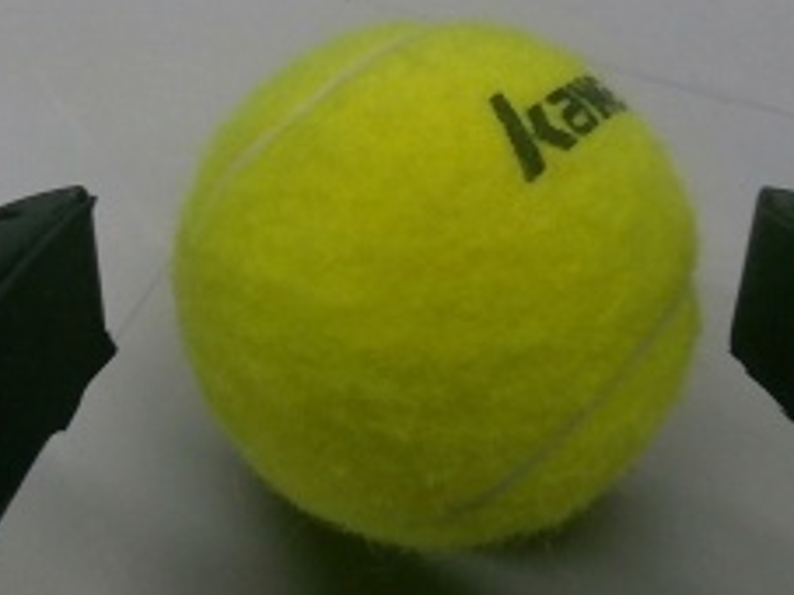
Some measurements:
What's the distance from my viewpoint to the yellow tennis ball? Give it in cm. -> Estimated at 7.2 centimeters.
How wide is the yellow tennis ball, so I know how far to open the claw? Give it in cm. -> Probably around 5.6 centimeters.
